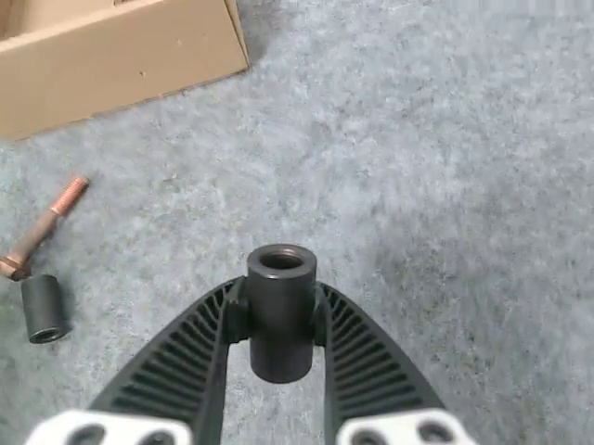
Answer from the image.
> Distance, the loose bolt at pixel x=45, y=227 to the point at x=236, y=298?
About 18.9 centimetres.
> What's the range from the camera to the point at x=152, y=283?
About 23.8 centimetres.
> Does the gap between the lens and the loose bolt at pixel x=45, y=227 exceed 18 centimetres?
Yes.
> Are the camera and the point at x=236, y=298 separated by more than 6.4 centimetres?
Yes.
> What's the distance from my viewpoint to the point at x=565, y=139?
About 23.5 centimetres.
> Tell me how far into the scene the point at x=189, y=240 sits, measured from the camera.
About 24.5 centimetres.
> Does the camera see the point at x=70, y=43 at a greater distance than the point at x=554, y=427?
Yes.
